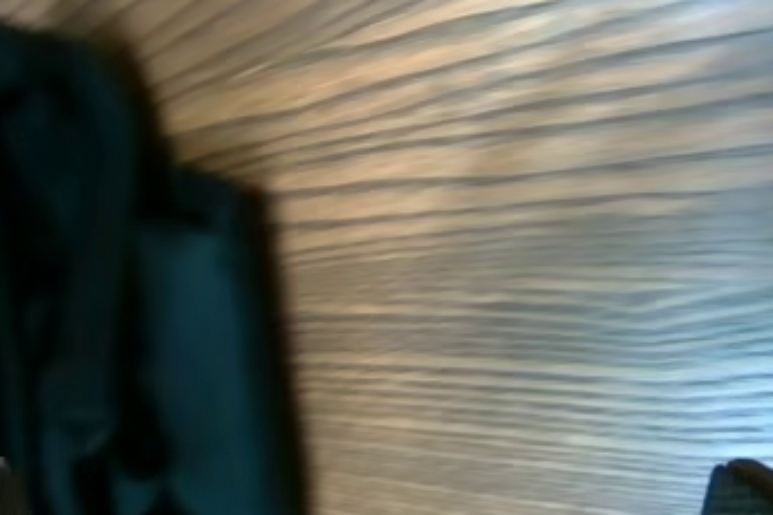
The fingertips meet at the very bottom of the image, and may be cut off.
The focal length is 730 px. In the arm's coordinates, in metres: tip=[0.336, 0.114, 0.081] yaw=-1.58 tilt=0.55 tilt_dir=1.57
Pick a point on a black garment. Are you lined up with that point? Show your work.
Black garment: pixel (88, 368)
Spot straight below the gripper: (574, 242)
Offset right in the image ≈ -0.121 m
Offset up in the image ≈ -0.053 m
Image right, in the arm's axes = (cos(yaw), sin(yaw)) = (cos(-1.58), sin(-1.58)) = (-0.009, -1.000)
Image up, in the arm's axes = (-sin(yaw), cos(yaw)) = (1.000, -0.009)
Move = offset right · image right + offset up · image up = -0.121 · (-0.009, -1.000) + (-0.053) · (1.000, -0.009) = (-0.052, 0.121) m
Target = tip + move = (0.336, 0.114) + (-0.052, 0.121) = (0.284, 0.235) m
Length of the move = √((-0.052)² + 0.121²) = 0.132 m
Lined up (within 0.02 m)? 0.132 ≥ 0.02, so no
